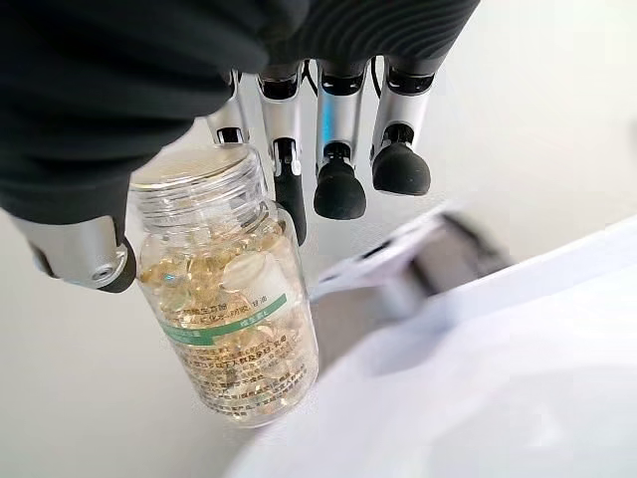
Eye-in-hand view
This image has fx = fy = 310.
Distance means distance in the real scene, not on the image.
Q1. need distance pixel [217, 254] to pixel [188, 221]
A1. 1.1cm

Q2. What is the depth value of pixel [170, 227]?
A2. 7.8cm

Q3. Does pixel [188, 221] fall at a range of less than 10cm from the camera?
A3. Yes

